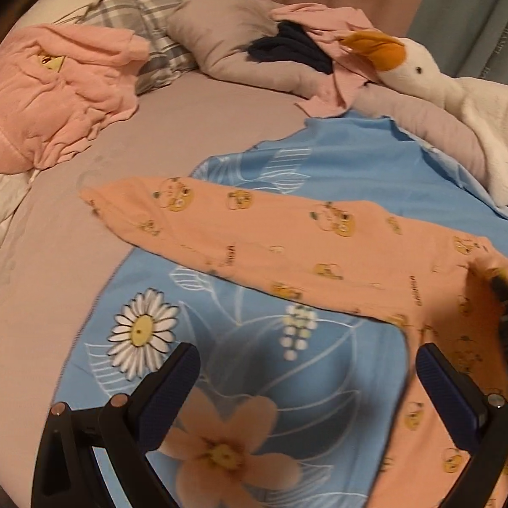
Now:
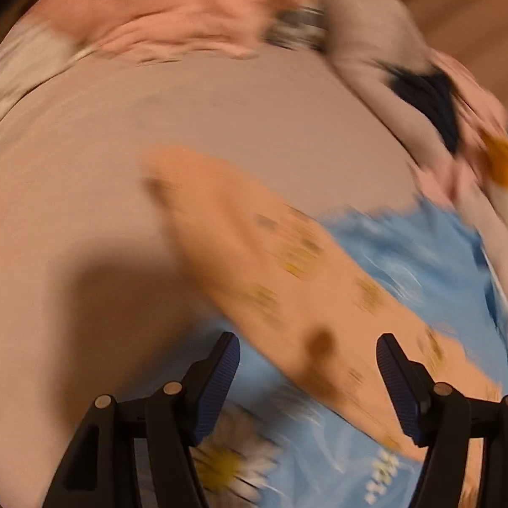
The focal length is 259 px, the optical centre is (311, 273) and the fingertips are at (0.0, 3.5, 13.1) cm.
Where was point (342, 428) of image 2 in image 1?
[234, 290]
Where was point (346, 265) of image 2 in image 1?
[217, 189]
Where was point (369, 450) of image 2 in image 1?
[271, 307]
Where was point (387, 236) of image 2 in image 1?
[251, 157]
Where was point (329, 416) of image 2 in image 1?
[220, 283]
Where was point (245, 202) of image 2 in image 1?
[143, 191]
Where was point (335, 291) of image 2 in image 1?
[210, 207]
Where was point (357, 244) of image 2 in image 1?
[226, 175]
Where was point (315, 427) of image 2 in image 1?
[207, 293]
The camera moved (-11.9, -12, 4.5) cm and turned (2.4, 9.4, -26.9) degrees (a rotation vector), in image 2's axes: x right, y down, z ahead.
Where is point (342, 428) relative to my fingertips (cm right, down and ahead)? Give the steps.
Same point in image 1: (234, 290)
Lens distortion: too large to triangulate
Depth ≈ 14.9 cm
Right of the camera ≈ 2.1 cm
Down from the camera ≈ 10.3 cm
From the fingertips = (right, down, depth) - fingertips = (2.1, 10.3, 14.9) - (0.0, 3.5, 13.1) = (2.1, 6.8, 1.8) cm
Would closing now pinch that exact spot? no
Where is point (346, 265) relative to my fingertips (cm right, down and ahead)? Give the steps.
Same point in image 1: (217, 189)
Lens distortion: large, but it has little effect on this depth
Corrected for the turn = (217, 189) rotated by (-2.4, -9.4, 26.9) degrees = (219, 151)
Disparity in x = 219 - 346 = -127 px
Pixels from centre = 219 - 311 = -92 px
Depth = (focal length * move right - pixels from centre * move ahead) / disparity = (259 * (-11.9) - (-92) * 4.5) / (-127) = (-3082.1 - (-414)) / (-127) = -2668.1 / (-127) = 21.0 cm
Right of the camera = (x - centre x) * depth / focal length = (346 - 311) * 21.0 / 259 = 2.8 cm
Down from the camera = (y - centre y) * depth / focal length = (265 - 273) * 21.0 / 259 = -0.6 cm
From the fingertips = (right, down, depth) - fingertips = (2.8, -0.6, 21.0) - (0.0, 3.5, 13.1) = (2.8, -4.1, 7.9) cm
Would closing now pinch that exact spot? no
